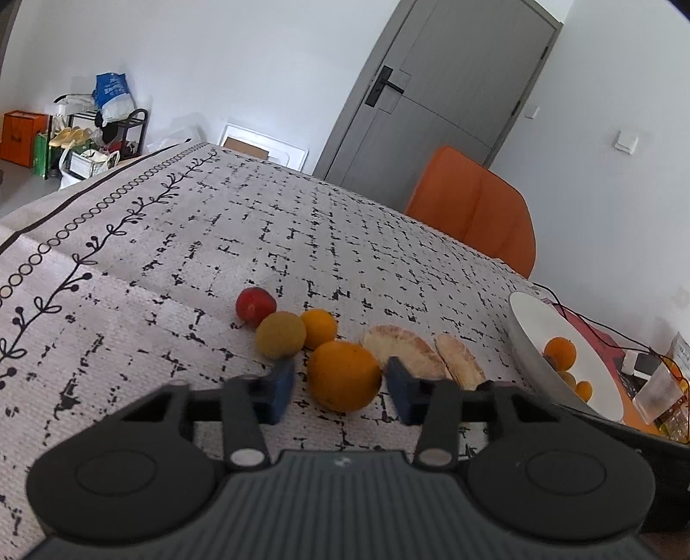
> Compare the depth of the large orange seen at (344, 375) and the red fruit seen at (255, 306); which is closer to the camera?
large orange
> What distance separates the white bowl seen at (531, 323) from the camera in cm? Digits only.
35.1
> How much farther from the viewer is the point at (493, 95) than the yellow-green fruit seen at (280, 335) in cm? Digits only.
123.5
